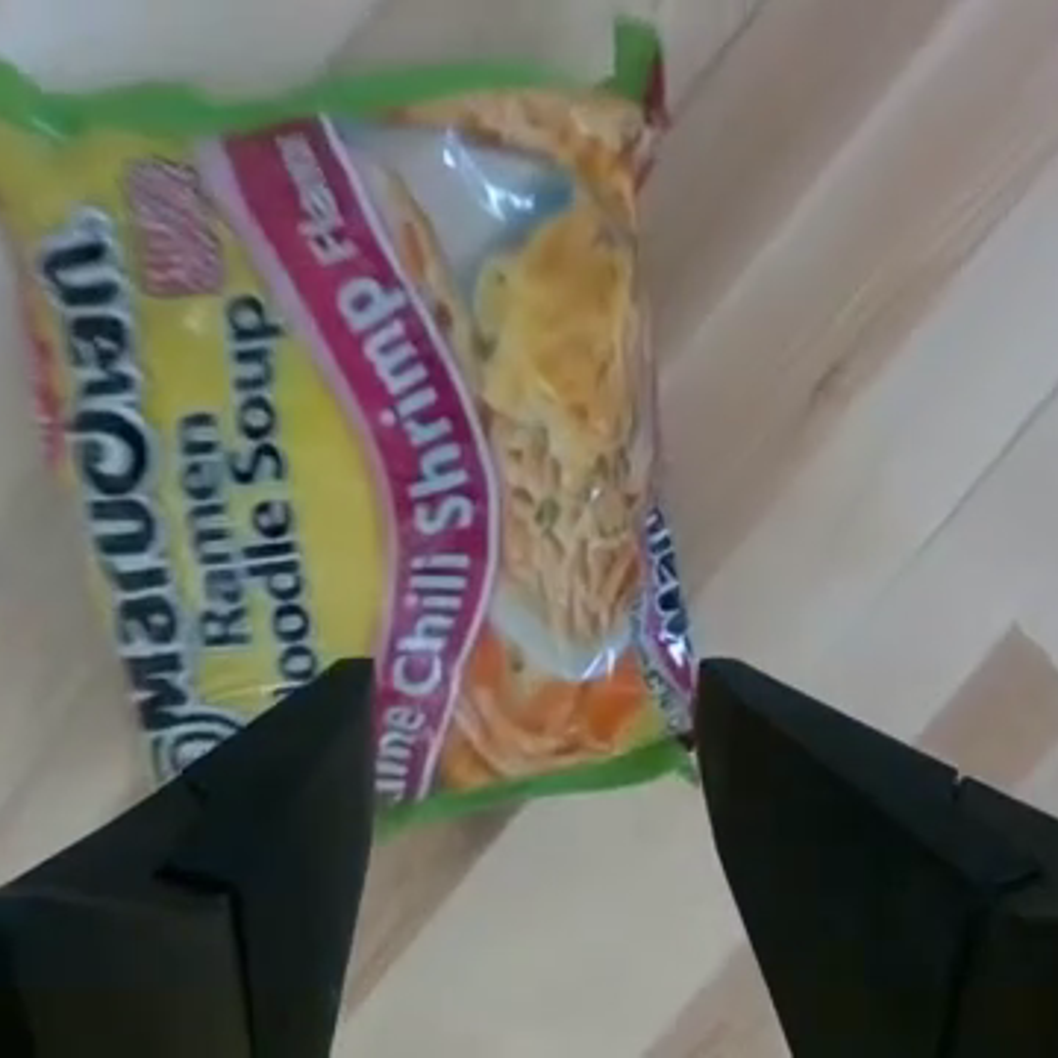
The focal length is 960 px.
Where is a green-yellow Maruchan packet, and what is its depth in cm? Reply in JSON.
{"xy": [327, 263], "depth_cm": 13.8}
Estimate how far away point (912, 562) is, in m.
0.241
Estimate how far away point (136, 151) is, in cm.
13.6
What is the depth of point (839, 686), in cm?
24.6
